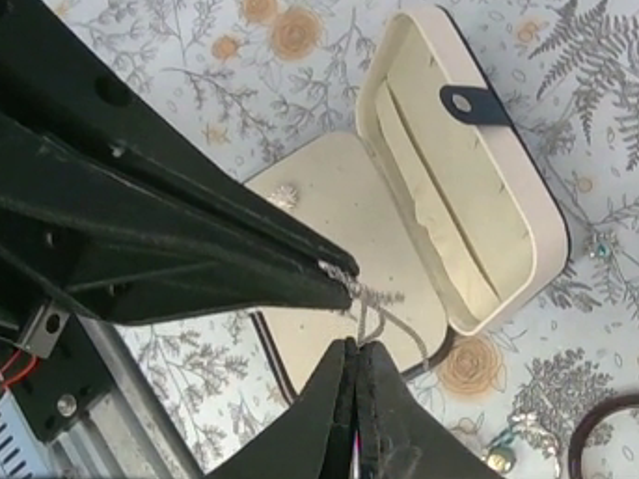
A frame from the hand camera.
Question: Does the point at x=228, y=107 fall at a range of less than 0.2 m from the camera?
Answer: No.

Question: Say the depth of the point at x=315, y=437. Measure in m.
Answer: 0.092 m.

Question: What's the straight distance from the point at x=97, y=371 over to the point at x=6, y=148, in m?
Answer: 0.376 m.

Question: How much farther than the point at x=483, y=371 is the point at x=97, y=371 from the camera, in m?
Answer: 0.091 m.

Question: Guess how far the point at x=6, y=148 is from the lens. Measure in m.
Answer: 0.168 m.

